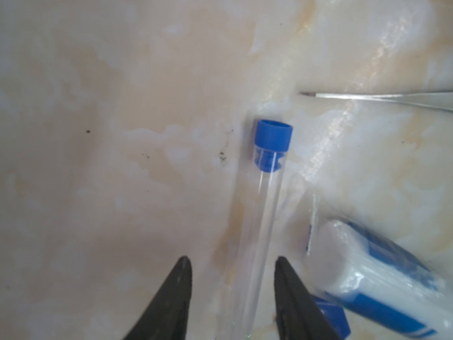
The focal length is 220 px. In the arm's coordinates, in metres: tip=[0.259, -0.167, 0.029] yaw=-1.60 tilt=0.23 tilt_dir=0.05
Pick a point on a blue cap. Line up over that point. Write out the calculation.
Blue cap: pixel (273, 137)
Where the gripper would land: (229, 234)
Gap right in the picture ≈ 0.018 m
Gap up in the picture ≈ 0.053 m
Picture right, in the arm's axes = (cos(yaw), sin(yaw)) = (cos(-1.60), sin(-1.60)) = (-0.029, -1.000)
Picture up, in the arm's axes = (-sin(yaw), cos(yaw)) = (1.000, -0.029)
Move = gap right × picture right + gap up × picture up = 0.018 × (-0.029, -1.000) + 0.053 × (1.000, -0.029) = (0.052, -0.020) m
Goal = tip + move = (0.259, -0.167) + (0.052, -0.020) = (0.311, -0.187) m
Length of the move = √(0.052² + (-0.020)²) = 0.056 m
Lined up to begin with (within 0.02 m)? 0.056 ≥ 0.02, so no
